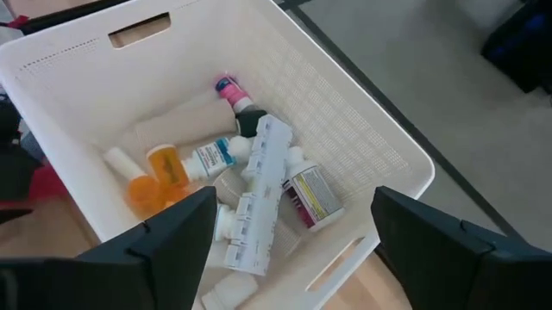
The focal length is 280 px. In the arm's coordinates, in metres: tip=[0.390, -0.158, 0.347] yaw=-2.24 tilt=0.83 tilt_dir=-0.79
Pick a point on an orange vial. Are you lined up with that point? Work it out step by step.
Orange vial: pixel (168, 164)
Spot straight below the gripper: (252, 267)
Error right in the image ≈ -0.135 m
Error up in the image ≈ 0.151 m
Image right, in the arm's axes = (cos(yaw), sin(yaw)) = (cos(-2.24), sin(-2.24)) = (-0.620, -0.784)
Image up, in the arm's axes = (-sin(yaw), cos(yaw)) = (0.784, -0.620)
Move = error right × image right + error up × image up = -0.135 × (-0.620, -0.784) + 0.151 × (0.784, -0.620) = (0.202, 0.012) m
Target = tip + move = (0.390, -0.158) + (0.202, 0.012) = (0.592, -0.146) m
Length of the move = √(0.202² + 0.012²) = 0.202 m
Lined up (within 0.02 m)? 0.202 ≥ 0.02, so no
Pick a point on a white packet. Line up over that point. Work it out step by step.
White packet: pixel (258, 198)
Spot straight below the gripper: (252, 267)
Error right in the image ≈ 0.004 m
Error up in the image ≈ 0.091 m
Image right, in the arm's axes = (cos(yaw), sin(yaw)) = (cos(-2.24), sin(-2.24)) = (-0.620, -0.784)
Image up, in the arm's axes = (-sin(yaw), cos(yaw)) = (0.784, -0.620)
Move = error right × image right + error up × image up = 0.004 × (-0.620, -0.784) + 0.091 × (0.784, -0.620) = (0.069, -0.060) m
Target = tip + move = (0.390, -0.158) + (0.069, -0.060) = (0.459, -0.218) m
Length of the move = √(0.069² + (-0.060)²) = 0.091 m
Lined up before the move (within 0.02 m)? 0.091 ≥ 0.02, so no
